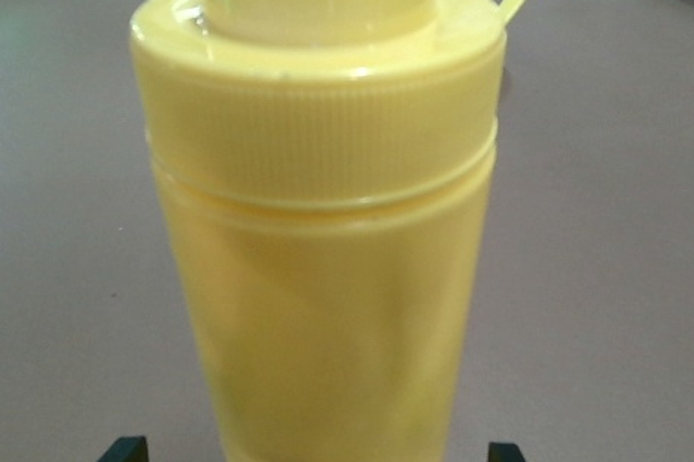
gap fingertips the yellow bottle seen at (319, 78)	4.8 inches.
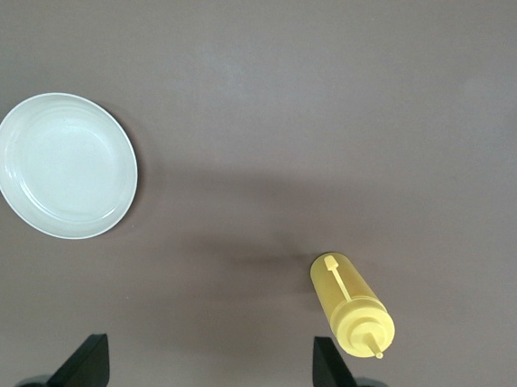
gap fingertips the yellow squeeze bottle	9.8 inches.
